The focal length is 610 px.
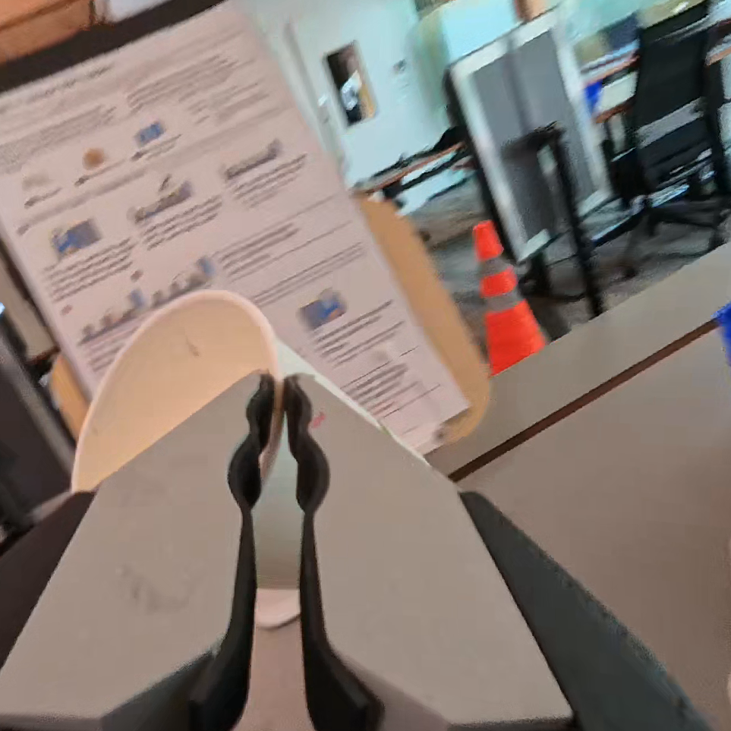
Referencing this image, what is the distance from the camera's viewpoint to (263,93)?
1.891 ft

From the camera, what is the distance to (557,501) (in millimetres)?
584

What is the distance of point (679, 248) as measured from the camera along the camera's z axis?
3278mm

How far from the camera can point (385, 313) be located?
56.0 cm

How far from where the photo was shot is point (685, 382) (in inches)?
27.42

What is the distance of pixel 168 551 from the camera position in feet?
0.257

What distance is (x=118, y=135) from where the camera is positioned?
534 millimetres

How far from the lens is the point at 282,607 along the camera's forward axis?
56.1 cm
